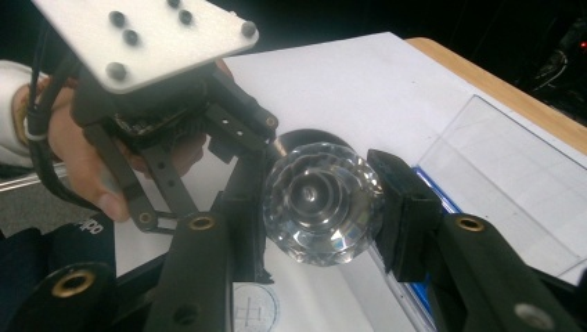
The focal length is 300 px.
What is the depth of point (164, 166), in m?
0.144
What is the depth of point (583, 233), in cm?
27.3
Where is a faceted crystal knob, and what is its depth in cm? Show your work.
Position in the image: (323, 195)
Opposite edges: (323, 143), (323, 266)
Size in pixels = 266 - 143 = 123 px
Real size: about 3.4 cm
Depth = focal length * real size / size in pixels = 300 * 3.4 / 123 = 8.3 cm
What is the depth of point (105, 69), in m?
0.097
